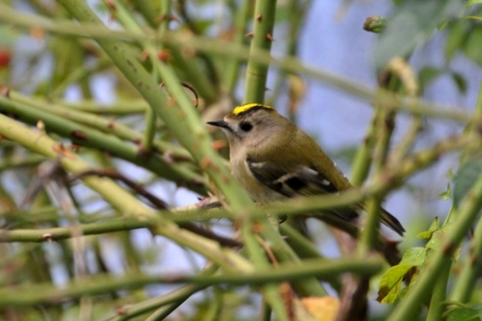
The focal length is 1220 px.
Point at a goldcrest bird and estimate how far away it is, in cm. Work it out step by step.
Position in the image: (284, 163)
Endpoints: (213, 121), (402, 234)
Span in pixels = sqrt((402 - 213)^2 + (234 - 121)^2) = 220 px
True span ≈ 8.3 cm
Distance from the camera = focal length * true span / span in pixels = 1220 * 8.3 / 220 = 46.0 cm
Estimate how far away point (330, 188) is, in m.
0.45
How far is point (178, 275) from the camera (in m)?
0.25
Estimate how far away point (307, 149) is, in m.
0.47
